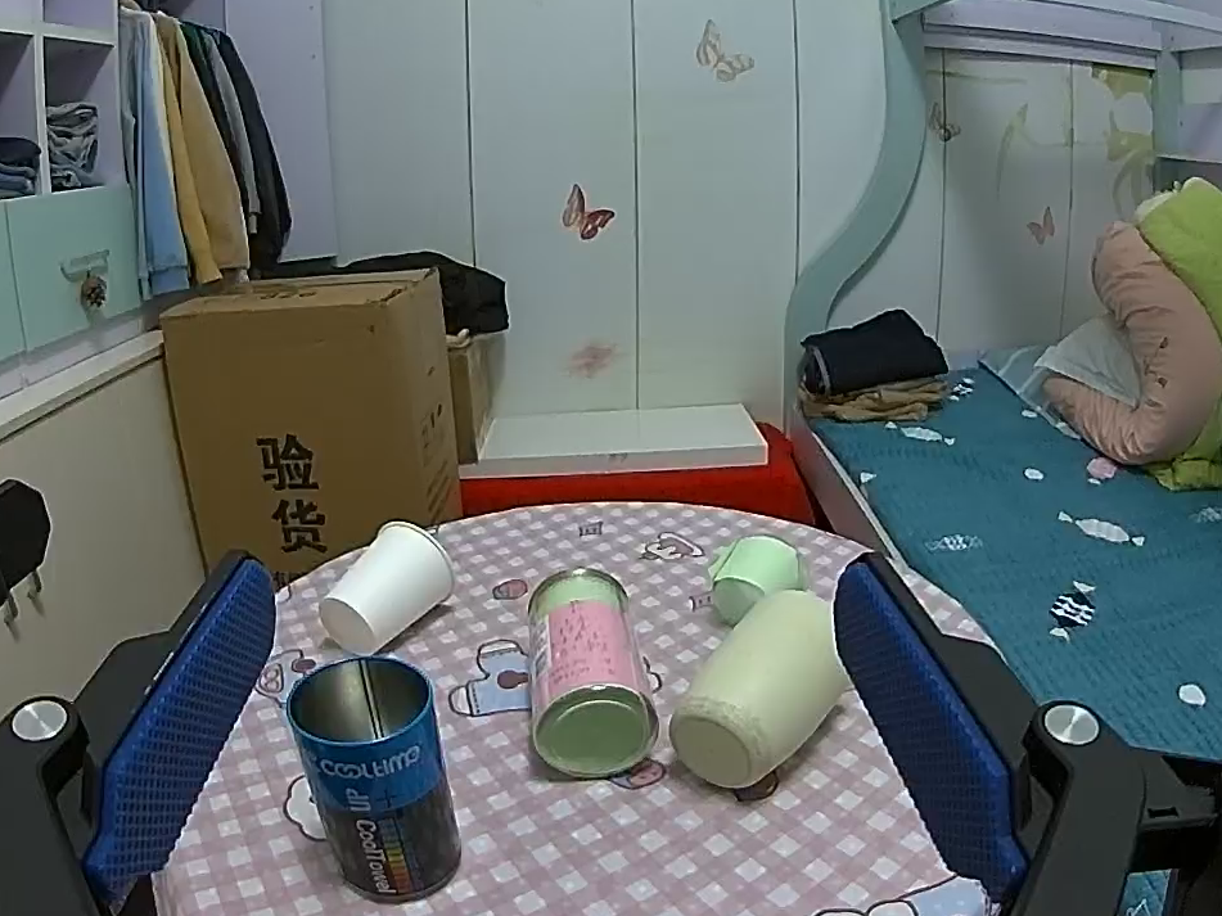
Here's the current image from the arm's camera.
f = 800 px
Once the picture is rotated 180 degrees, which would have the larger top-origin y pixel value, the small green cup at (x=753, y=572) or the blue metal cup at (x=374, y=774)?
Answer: the small green cup
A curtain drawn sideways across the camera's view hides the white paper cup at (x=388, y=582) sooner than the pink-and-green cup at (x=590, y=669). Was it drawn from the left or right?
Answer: left
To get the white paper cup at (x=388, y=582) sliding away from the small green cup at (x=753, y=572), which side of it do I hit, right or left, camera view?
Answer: right
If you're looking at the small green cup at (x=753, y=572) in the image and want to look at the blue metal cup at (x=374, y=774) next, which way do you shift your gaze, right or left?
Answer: left
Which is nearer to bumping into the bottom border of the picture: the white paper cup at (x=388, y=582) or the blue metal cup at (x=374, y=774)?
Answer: the blue metal cup
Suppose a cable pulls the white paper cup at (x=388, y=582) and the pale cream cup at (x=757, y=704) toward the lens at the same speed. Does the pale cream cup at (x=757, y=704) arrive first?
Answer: yes
